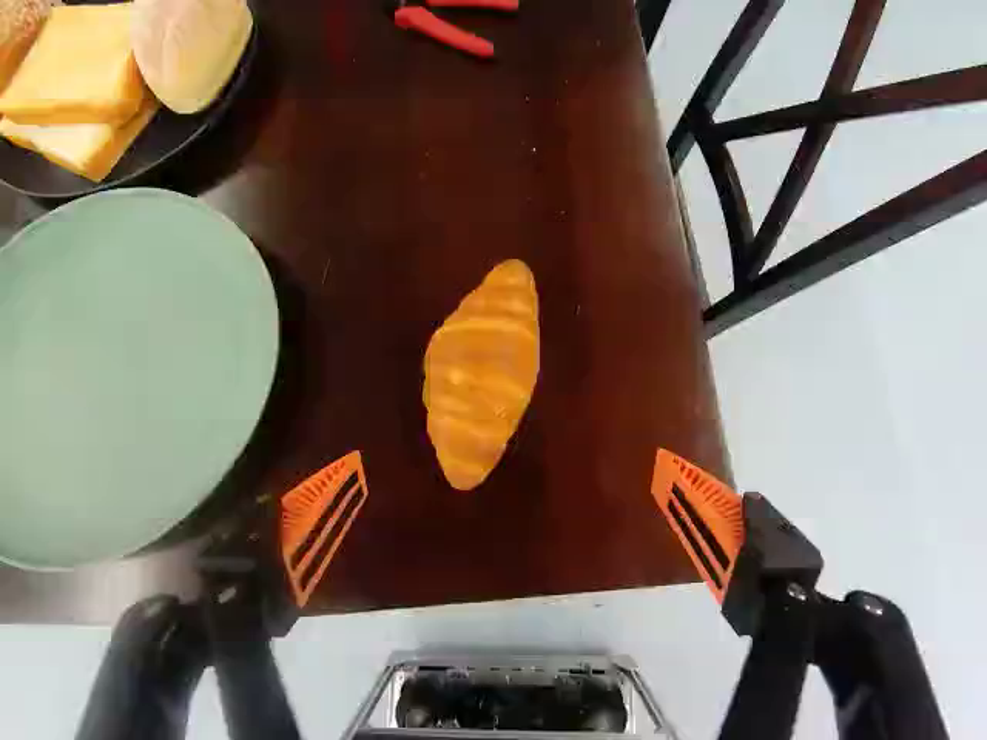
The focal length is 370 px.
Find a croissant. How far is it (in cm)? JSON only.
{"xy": [480, 375], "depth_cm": 19.7}
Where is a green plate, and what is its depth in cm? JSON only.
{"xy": [122, 372], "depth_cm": 23.1}
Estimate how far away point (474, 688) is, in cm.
79.7
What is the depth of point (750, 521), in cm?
11.8
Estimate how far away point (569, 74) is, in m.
0.29
